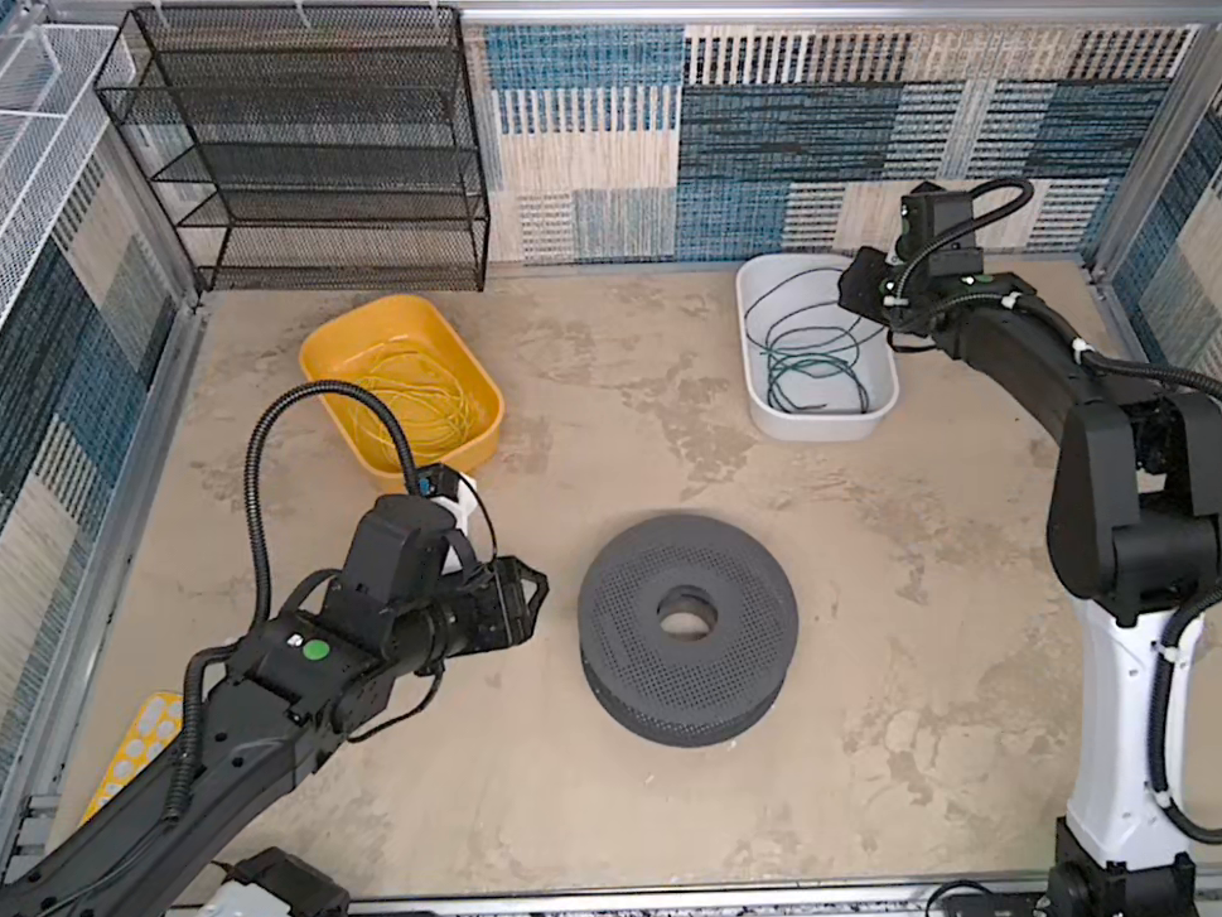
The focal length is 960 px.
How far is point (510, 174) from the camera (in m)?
1.170
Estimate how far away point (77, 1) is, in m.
0.944
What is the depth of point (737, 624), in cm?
86.0
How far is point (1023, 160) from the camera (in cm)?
117.9
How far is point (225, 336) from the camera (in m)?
1.183
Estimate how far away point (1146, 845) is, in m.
0.647
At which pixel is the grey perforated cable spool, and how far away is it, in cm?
(670, 690), 81.3 cm
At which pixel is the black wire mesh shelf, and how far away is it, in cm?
(288, 149), 112.6 cm
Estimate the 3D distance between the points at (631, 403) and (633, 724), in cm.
36.6
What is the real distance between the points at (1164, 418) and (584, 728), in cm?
54.8
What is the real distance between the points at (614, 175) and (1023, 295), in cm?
55.2
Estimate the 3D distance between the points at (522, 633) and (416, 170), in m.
0.636
